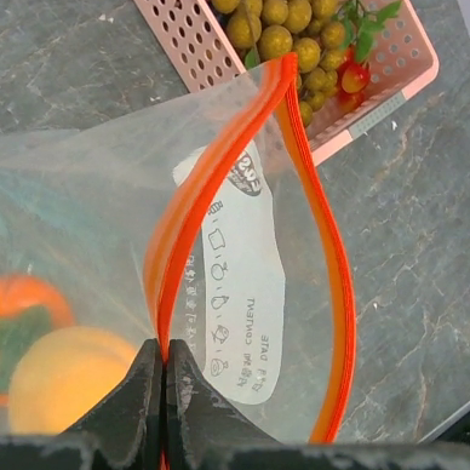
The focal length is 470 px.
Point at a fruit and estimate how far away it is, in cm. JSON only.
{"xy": [276, 41], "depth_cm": 37.6}
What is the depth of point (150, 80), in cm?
41.1
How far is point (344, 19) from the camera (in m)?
0.439
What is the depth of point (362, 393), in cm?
47.2
